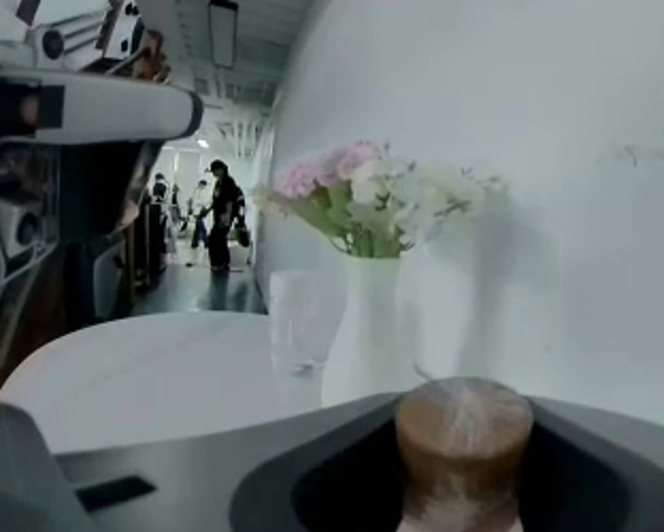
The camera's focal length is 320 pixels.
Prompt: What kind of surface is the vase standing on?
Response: A round white tabletop.

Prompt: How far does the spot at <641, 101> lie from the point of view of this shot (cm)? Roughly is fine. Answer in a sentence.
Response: The spot at <641, 101> lies at roughly 16 centimetres from the camera.

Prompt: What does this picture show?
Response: A white vase of pink and white flowers and a clear glass stand on a round white table by a white wall, with a brown-topped object in the foreground and people in the background.

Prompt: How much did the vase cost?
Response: Can't tell from the photo.

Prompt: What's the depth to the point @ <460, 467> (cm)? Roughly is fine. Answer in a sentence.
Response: The point @ <460, 467> is at a depth of 8 centimetres.

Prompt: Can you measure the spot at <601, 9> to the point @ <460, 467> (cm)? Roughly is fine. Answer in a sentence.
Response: Going straight from the spot at <601, 9> to the point @ <460, 467> covers 38 centimetres.

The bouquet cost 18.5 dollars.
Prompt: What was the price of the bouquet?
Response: The bouquet cost 18.5 dollars.

